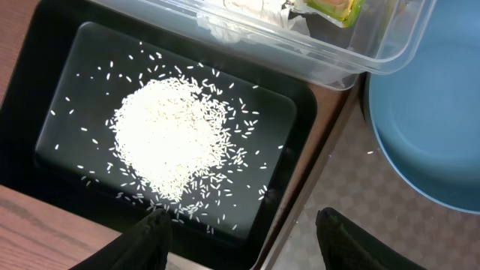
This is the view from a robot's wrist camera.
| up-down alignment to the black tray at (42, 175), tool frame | down by 0.081 m |
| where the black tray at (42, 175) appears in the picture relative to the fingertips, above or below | above |
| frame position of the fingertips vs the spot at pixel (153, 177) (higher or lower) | lower |
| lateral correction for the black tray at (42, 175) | left |
